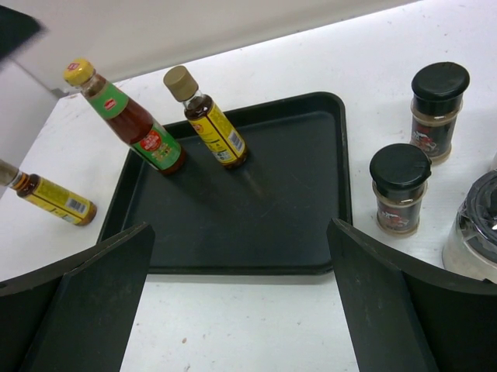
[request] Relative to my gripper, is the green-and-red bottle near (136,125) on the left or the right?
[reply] left
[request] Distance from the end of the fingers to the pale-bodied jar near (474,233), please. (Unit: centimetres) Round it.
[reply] 15
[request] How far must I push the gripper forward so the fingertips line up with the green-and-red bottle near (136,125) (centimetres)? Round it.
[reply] 23
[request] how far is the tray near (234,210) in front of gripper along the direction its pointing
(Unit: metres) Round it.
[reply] 0.15
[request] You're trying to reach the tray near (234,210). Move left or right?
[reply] left
